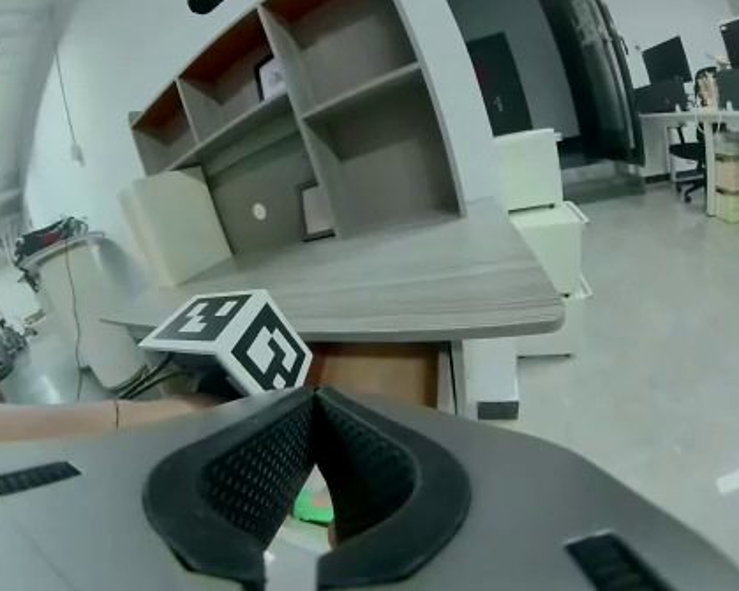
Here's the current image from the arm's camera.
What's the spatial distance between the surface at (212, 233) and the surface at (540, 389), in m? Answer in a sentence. In the real scene, the surface at (212, 233) and the surface at (540, 389) are separated by 1.248 metres, point to point.
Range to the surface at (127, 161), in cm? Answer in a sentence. The surface at (127, 161) sits 77.8 centimetres from the camera.
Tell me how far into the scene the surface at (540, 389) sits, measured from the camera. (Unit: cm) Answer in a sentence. The surface at (540, 389) appears at a camera distance of 90.2 centimetres.
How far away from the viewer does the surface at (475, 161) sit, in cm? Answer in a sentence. The camera sees the surface at (475, 161) at a depth of 51.2 centimetres.
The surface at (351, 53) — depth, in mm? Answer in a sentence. Along the camera's viewing axis, the surface at (351, 53) is 442 millimetres out.
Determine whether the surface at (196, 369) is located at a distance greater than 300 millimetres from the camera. no
